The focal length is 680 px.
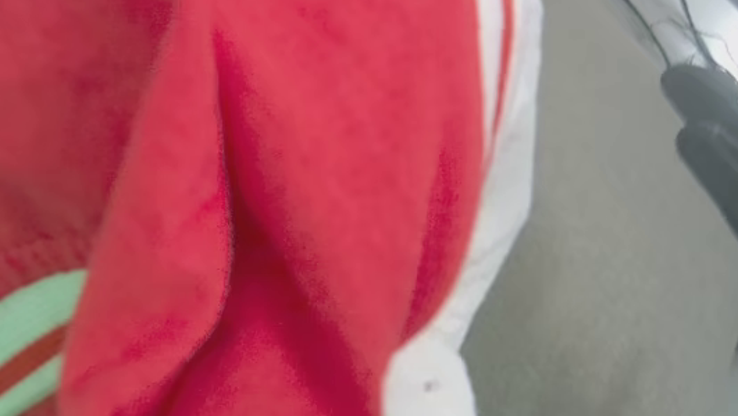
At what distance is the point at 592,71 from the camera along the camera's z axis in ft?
1.786

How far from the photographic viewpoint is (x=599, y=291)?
415 mm

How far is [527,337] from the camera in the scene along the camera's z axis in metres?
0.364

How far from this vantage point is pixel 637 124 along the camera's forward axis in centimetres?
53.3

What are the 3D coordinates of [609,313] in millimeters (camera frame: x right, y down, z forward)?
(131, 59, 411)

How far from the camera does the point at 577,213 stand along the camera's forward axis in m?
0.438

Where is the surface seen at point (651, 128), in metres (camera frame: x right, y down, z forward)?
(0.201, -0.058, 0.541)

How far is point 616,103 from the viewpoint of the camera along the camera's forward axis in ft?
1.751

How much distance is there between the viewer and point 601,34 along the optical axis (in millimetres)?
585

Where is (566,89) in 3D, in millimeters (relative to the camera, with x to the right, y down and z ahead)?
(134, -83, 509)

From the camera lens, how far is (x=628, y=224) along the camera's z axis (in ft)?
1.513

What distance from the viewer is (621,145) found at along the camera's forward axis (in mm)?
507
